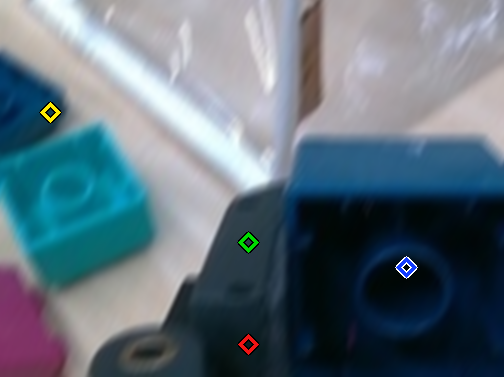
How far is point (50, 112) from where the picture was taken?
21.7 cm
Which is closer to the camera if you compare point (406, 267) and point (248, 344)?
point (248, 344)
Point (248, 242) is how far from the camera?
8.5 cm
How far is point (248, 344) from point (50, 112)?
16.3 cm
